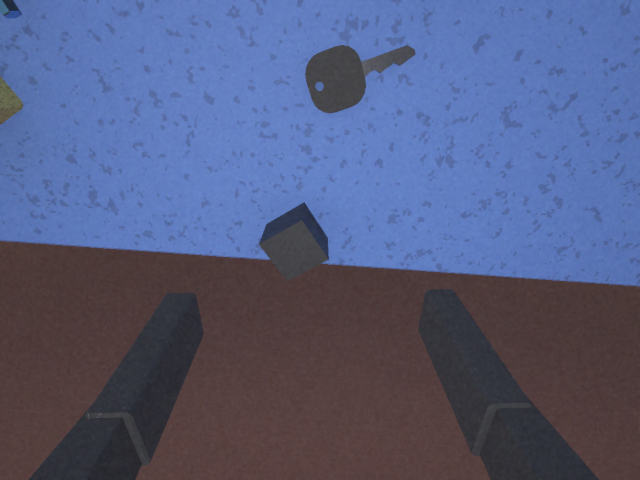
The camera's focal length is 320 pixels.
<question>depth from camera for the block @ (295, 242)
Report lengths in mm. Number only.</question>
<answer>161</answer>
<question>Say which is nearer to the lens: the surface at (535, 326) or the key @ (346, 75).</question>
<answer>key @ (346, 75)</answer>
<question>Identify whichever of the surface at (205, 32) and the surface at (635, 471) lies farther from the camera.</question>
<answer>surface at (635, 471)</answer>
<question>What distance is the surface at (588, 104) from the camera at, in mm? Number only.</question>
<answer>156</answer>
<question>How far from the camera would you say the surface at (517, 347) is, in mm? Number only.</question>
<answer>624</answer>
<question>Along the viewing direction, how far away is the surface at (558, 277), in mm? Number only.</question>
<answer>201</answer>
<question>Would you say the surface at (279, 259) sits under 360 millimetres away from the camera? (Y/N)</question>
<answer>Y</answer>
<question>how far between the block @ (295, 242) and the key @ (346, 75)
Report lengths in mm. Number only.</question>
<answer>82</answer>
